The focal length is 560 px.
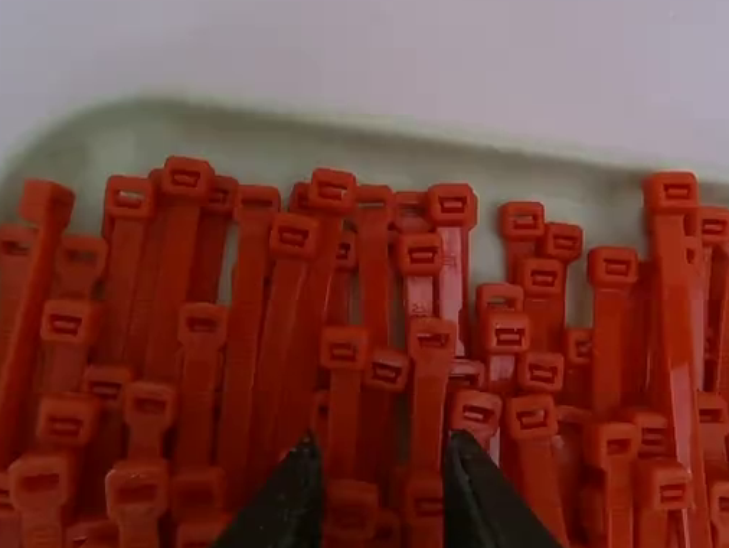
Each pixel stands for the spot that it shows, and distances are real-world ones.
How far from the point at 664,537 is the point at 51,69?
0.158 meters

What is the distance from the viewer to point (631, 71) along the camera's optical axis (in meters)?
0.137

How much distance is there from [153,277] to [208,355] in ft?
0.064

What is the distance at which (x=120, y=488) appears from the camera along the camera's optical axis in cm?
9.3

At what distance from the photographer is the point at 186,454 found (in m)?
0.106

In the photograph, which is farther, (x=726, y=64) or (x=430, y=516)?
(x=726, y=64)

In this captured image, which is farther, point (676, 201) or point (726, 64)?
point (726, 64)

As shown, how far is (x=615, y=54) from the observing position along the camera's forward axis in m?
0.137

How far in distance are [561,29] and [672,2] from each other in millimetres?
33

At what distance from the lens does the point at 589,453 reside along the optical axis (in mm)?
105

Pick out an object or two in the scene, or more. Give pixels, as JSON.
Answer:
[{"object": "tie heads", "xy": [386, 372]}]

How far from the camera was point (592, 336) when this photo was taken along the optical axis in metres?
0.116

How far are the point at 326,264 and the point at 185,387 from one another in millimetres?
36

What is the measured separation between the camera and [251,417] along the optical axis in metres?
0.109

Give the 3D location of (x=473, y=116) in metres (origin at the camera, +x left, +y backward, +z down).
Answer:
(-0.026, -0.131, -0.037)

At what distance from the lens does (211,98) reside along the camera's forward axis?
118mm

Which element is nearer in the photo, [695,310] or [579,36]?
[695,310]

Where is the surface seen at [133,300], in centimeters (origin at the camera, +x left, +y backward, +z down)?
(4.5, -11.2, 0.5)
